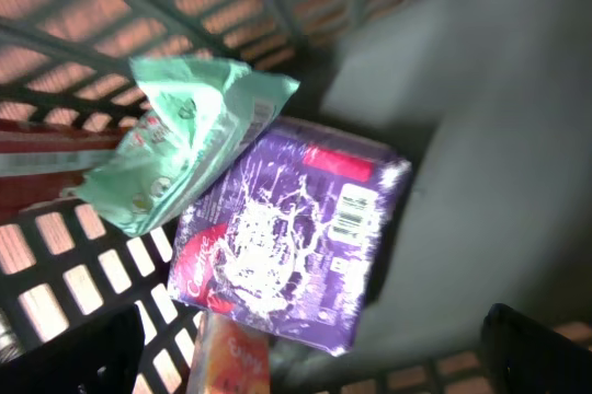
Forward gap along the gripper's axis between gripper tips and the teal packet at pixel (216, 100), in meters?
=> ~0.090 m
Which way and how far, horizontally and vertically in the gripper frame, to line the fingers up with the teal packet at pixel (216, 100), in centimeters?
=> Left by 4.1 cm, up by 4.2 cm
